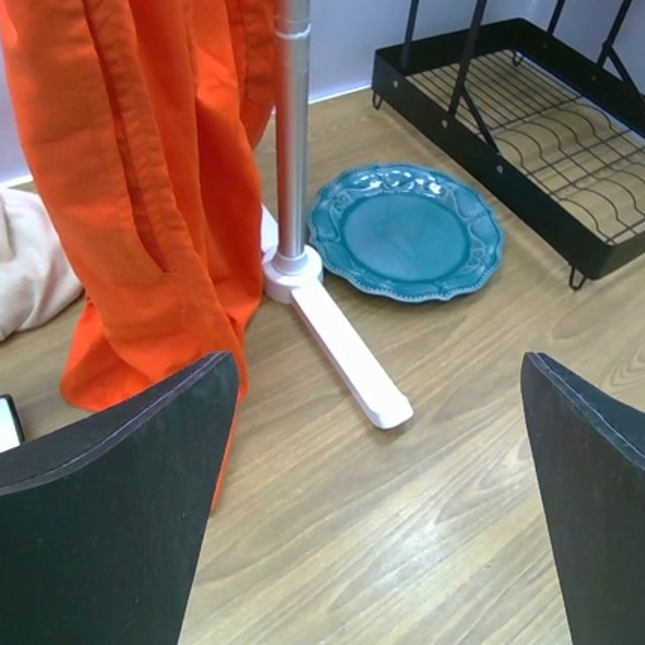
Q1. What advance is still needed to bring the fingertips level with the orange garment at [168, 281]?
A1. around 12 centimeters

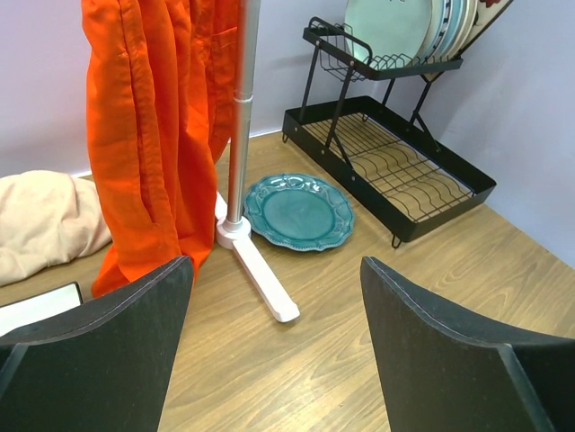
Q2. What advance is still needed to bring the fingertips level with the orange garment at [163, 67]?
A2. around 16 centimeters

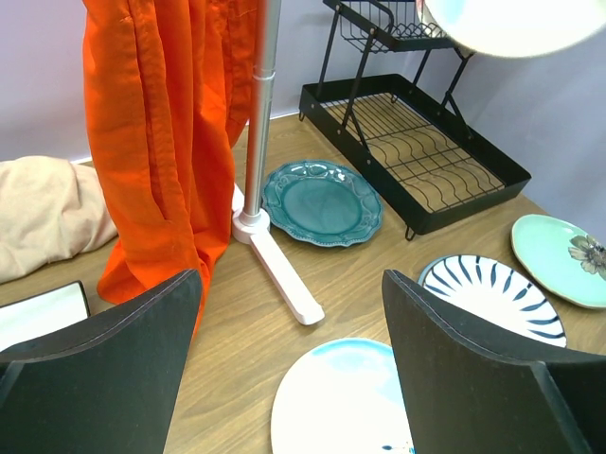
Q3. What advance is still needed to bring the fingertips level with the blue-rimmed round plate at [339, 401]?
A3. around 4 centimeters

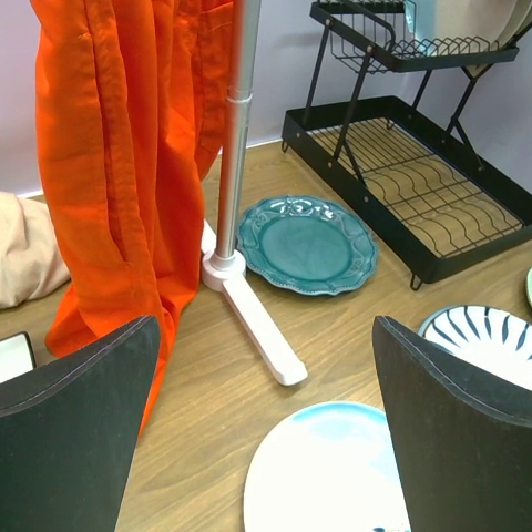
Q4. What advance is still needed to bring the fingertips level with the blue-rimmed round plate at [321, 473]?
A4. around 4 centimeters

